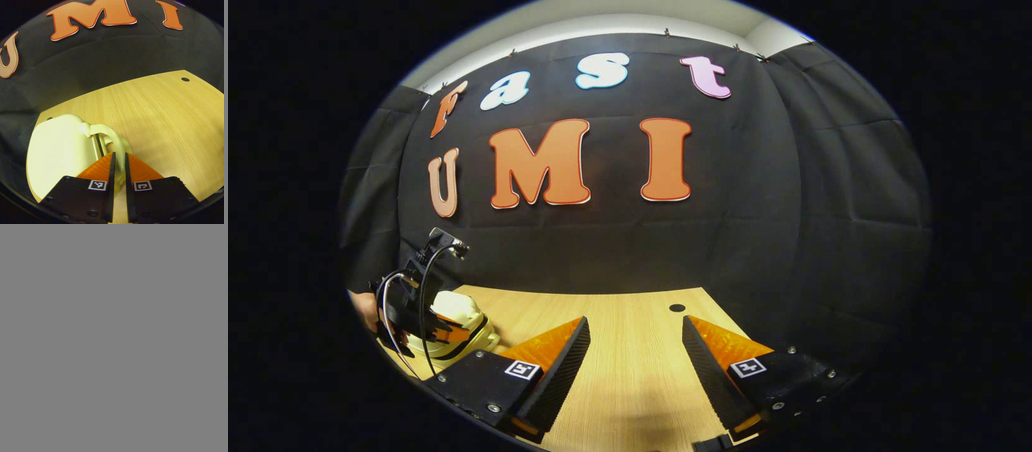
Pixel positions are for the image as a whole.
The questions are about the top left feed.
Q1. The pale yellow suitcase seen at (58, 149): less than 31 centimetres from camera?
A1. Yes.

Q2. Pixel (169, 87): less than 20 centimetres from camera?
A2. No.

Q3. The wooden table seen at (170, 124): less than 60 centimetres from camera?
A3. Yes.

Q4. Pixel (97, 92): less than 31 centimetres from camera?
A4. No.

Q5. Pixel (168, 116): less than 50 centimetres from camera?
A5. Yes.

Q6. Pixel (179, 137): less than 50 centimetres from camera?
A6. Yes.

